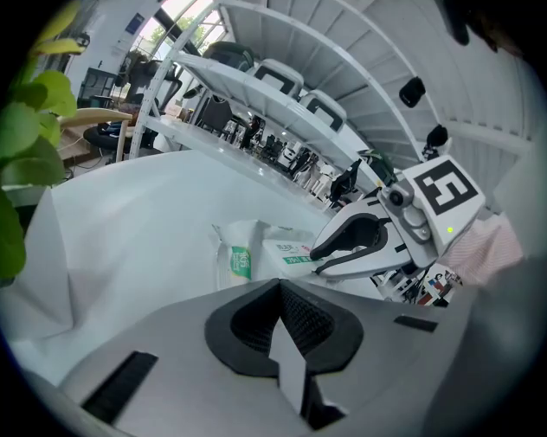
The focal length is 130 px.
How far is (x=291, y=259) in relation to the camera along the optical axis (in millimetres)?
150

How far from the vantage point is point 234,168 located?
599 mm

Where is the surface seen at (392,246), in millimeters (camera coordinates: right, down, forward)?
(124, 29, 106)

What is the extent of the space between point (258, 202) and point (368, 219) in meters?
0.261

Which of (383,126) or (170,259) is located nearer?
(170,259)

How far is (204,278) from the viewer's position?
0.376ft

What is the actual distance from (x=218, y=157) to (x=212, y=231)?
0.536m

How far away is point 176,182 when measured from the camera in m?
0.204

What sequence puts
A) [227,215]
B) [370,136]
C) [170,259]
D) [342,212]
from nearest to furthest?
1. [170,259]
2. [342,212]
3. [227,215]
4. [370,136]

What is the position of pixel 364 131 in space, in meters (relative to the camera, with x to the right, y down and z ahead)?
(0.838, -0.808, 0.913)

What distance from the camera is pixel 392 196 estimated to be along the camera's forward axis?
0.112 metres

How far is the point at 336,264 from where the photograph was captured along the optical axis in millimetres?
130

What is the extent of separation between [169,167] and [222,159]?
392 millimetres

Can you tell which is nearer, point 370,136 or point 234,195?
point 234,195

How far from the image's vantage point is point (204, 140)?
60.1 centimetres

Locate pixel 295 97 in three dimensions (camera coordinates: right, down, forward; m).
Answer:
(0.122, -0.691, 0.575)

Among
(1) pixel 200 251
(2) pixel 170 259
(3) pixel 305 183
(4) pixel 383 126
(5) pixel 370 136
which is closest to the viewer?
(2) pixel 170 259

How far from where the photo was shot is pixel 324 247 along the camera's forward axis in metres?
0.149

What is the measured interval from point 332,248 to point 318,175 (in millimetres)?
4116

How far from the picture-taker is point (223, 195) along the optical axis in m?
0.270

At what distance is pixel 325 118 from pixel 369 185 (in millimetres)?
560

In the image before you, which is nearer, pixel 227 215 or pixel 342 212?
pixel 342 212

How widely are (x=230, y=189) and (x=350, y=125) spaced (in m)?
1.342
